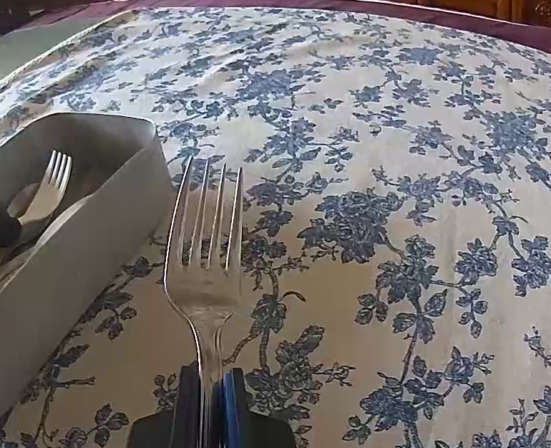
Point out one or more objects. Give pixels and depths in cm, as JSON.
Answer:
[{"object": "metal fork", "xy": [206, 248], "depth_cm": 15.3}, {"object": "blue-flowered tablecloth", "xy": [463, 219], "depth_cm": 26.2}, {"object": "tray", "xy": [69, 292], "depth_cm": 20.6}]

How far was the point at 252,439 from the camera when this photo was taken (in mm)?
87

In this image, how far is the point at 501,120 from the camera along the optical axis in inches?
14.04

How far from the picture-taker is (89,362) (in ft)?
0.651

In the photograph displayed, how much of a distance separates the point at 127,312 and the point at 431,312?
0.521 feet

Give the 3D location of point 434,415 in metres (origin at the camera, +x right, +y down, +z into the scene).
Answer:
(0.072, 0.080, 0.171)

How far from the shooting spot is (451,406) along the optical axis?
0.173m

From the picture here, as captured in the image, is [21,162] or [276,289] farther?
[21,162]

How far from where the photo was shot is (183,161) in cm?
32.3

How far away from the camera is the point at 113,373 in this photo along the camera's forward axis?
0.194 m

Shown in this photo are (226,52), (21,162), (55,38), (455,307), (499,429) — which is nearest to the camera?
(499,429)

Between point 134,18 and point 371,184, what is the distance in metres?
0.605

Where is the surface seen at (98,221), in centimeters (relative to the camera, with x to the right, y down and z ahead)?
(-9.2, -0.2, 21.7)

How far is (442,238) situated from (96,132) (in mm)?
244

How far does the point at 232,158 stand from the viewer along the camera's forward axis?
1.052 ft

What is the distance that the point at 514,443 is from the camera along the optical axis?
0.156 meters

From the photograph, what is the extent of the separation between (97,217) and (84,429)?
10.7cm

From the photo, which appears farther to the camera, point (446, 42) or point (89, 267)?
point (446, 42)
